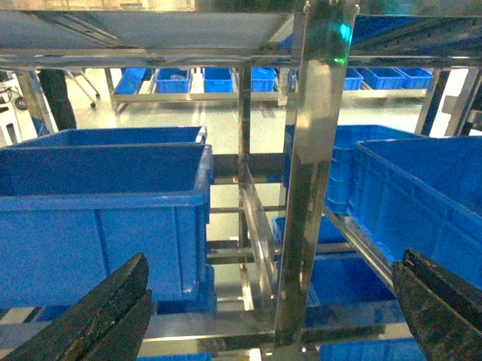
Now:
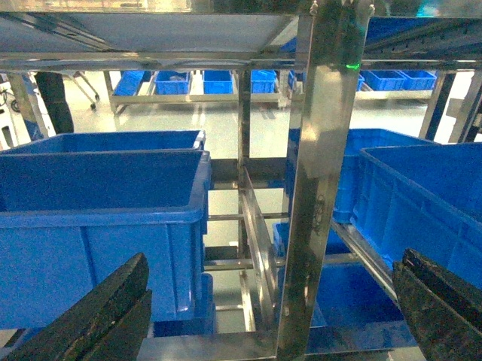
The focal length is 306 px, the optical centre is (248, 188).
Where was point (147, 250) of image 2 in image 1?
[155, 232]
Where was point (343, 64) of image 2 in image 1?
[332, 58]
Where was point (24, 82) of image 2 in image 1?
[31, 80]
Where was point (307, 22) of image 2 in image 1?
[301, 20]
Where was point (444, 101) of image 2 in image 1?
[439, 97]
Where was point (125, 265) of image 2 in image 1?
on the gripper
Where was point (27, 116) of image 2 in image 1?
[34, 113]
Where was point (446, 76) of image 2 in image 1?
[440, 73]
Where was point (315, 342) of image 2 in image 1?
[311, 319]
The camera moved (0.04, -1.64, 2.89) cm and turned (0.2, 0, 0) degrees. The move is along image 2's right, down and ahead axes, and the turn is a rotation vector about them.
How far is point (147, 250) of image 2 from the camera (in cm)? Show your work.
Same point in image 1: (155, 232)
Lens distortion: small
Corrected for the turn = (155, 232) rotated by (-0.2, 0, 0) degrees = (155, 233)
Shift in y = 233 − 250 = -17 px
Pixels from centre = 233 − 188 = 45 px
Depth = (focal length × move down − pixels from centre × move ahead) / shift = (306 × (-1.64) − 45 × 2.89) / (-17) = (-501.84 − 130.05) / (-17) = -631.89 / (-17) = 37.2 cm
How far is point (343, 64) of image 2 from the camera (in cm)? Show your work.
Same point in image 1: (332, 58)
Lens distortion: small
Corrected for the turn = (332, 58) rotated by (-0.2, 0, 0) degrees = (332, 59)
Shift in x = 332 − 343 = -11 px
Pixels from centre = 332 − 248 = 84 px
Depth = (focal length × move right − pixels from centre × move ahead) / shift = (306 × 0.04 − 84 × 2.89) / (-11) = (12.24 − 242.76) / (-11) = -230.52 / (-11) = 21.0 cm
